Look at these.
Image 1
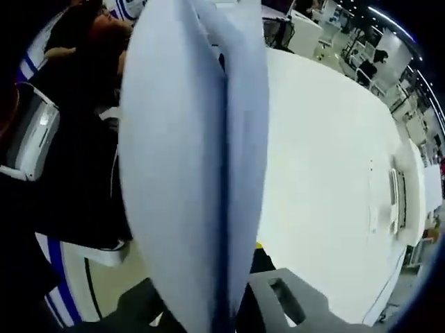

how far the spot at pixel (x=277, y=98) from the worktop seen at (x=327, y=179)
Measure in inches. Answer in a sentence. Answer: The Euclidean distance from the spot at pixel (x=277, y=98) to the worktop seen at (x=327, y=179) measures 9.6in.
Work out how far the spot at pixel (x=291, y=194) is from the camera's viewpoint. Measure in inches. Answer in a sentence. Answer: The camera sees the spot at pixel (x=291, y=194) at a depth of 10.6in.
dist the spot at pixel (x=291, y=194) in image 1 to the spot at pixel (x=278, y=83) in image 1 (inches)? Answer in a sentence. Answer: The vector from the spot at pixel (x=291, y=194) in image 1 to the spot at pixel (x=278, y=83) in image 1 has a length of 12.6in.
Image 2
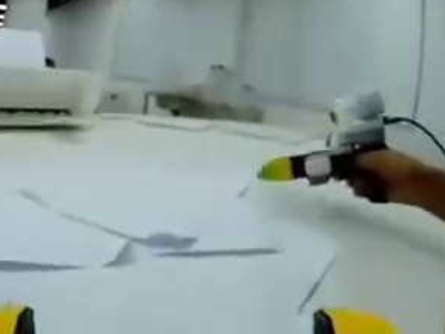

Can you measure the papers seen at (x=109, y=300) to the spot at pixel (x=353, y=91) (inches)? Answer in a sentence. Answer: Measured point to point, the papers seen at (x=109, y=300) and the spot at pixel (x=353, y=91) are 96.8in apart.
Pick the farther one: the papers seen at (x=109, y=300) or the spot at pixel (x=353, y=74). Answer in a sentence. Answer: For the papers seen at (x=109, y=300) versus the spot at pixel (x=353, y=74), the deeper object is the spot at pixel (x=353, y=74).
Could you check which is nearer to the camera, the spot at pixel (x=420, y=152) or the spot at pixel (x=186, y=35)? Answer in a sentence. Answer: Comparing how far the spot at pixel (x=420, y=152) and the spot at pixel (x=186, y=35) are from the camera, the nearer is the spot at pixel (x=420, y=152).
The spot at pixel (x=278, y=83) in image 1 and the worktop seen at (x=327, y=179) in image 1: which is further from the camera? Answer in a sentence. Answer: For the spot at pixel (x=278, y=83) in image 1 versus the worktop seen at (x=327, y=179) in image 1, the deeper object is the spot at pixel (x=278, y=83) in image 1.
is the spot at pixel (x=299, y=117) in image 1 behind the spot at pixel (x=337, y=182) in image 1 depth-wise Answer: Yes
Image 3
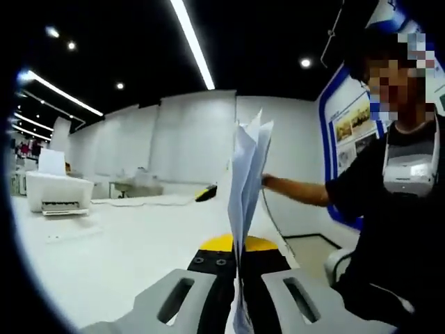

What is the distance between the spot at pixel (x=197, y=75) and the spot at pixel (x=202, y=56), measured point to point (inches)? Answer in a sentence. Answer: In the real scene, the spot at pixel (x=197, y=75) and the spot at pixel (x=202, y=56) are separated by 34.7in, point to point.
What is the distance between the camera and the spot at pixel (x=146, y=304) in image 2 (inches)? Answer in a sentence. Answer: The spot at pixel (x=146, y=304) in image 2 lies at roughly 7.4in from the camera.
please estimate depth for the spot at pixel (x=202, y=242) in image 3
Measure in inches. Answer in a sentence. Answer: The spot at pixel (x=202, y=242) in image 3 sits 16.2in from the camera.
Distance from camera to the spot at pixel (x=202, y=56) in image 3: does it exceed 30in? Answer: Yes
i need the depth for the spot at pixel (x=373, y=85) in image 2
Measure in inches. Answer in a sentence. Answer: The spot at pixel (x=373, y=85) in image 2 appears at a camera distance of 86.0in.
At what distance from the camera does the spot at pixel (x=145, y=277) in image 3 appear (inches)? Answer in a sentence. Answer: The spot at pixel (x=145, y=277) in image 3 appears at a camera distance of 6.8in.
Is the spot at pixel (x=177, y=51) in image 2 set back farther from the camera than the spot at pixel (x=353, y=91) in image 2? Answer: Yes
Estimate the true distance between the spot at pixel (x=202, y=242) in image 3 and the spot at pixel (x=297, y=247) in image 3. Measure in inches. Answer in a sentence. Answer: The actual distance between the spot at pixel (x=202, y=242) in image 3 and the spot at pixel (x=297, y=247) in image 3 is close to 72.8in.
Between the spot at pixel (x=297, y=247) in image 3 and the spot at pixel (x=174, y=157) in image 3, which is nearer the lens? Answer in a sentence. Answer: Of the spot at pixel (x=174, y=157) in image 3 and the spot at pixel (x=297, y=247) in image 3, the lower depth value goes to the spot at pixel (x=297, y=247) in image 3.
